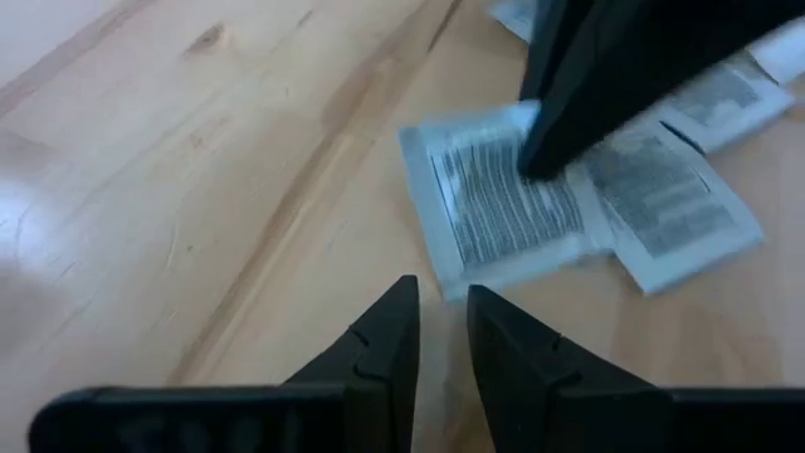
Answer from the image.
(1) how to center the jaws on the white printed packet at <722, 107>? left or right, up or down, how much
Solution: 11.6 centimetres to the right, then 4.6 centimetres up
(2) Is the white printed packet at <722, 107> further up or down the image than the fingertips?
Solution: up
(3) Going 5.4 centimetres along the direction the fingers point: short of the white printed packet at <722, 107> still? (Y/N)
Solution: Y
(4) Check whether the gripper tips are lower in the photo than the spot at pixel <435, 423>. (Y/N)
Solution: N
